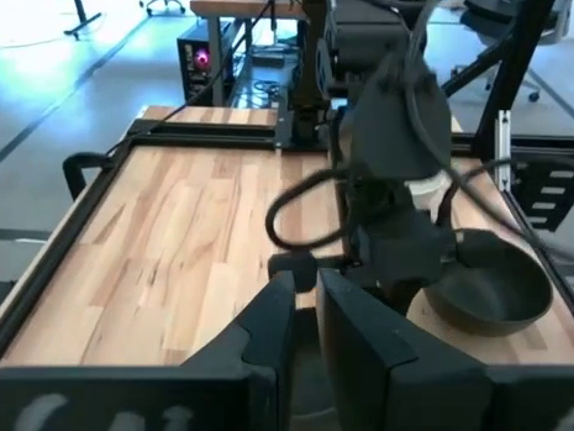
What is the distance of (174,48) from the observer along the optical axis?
156.03 inches

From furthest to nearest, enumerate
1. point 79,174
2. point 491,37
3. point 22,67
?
point 22,67
point 491,37
point 79,174

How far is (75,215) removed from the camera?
64.9cm

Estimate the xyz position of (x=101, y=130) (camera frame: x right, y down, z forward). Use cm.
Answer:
(-126.7, -58.1, 266.3)

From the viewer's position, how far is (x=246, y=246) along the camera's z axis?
2.062 feet

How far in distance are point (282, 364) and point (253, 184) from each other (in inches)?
27.61

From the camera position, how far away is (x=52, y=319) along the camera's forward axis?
0.51 metres

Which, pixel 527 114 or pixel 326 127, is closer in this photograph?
pixel 326 127

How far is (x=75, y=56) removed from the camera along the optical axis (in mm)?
3750

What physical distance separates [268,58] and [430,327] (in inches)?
118.82

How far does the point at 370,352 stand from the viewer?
6.5cm

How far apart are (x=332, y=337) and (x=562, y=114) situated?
3.58m

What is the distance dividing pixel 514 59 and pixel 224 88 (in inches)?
69.53

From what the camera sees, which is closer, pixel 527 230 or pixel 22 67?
pixel 527 230

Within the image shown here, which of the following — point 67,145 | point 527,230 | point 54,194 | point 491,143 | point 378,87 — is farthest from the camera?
point 67,145

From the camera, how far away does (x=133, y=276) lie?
22.48 inches

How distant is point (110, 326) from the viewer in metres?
0.50

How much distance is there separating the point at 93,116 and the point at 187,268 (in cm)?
266.7

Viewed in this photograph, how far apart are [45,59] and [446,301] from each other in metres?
4.35

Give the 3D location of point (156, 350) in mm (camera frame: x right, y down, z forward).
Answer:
(-162, 166, 482)

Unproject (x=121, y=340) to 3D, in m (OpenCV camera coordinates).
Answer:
(-0.208, 0.157, 0.490)

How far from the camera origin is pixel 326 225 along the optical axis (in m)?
0.67

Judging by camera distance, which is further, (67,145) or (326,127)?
(67,145)
